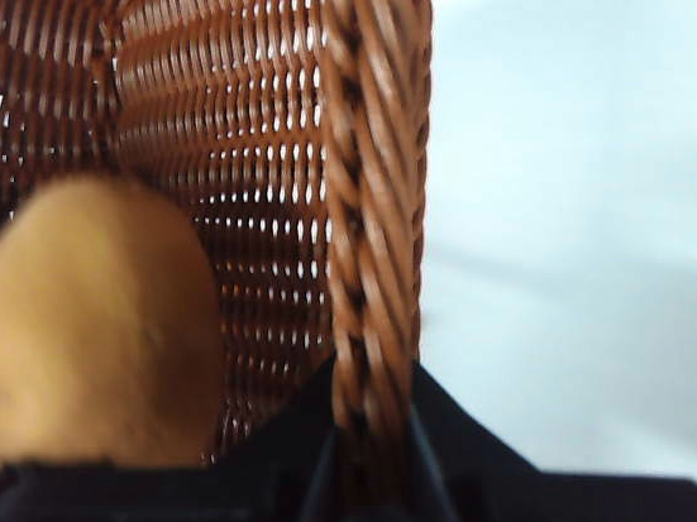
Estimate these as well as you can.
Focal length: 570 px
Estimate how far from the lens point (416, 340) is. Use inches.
About 4.5 inches.
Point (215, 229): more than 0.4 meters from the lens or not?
no
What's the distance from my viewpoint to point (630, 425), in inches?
Its depth is about 9.0 inches.
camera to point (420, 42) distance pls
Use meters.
0.092 meters.
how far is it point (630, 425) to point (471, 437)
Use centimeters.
I'd say 17.4 centimeters.
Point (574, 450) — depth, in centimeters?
Around 24.1 centimeters.
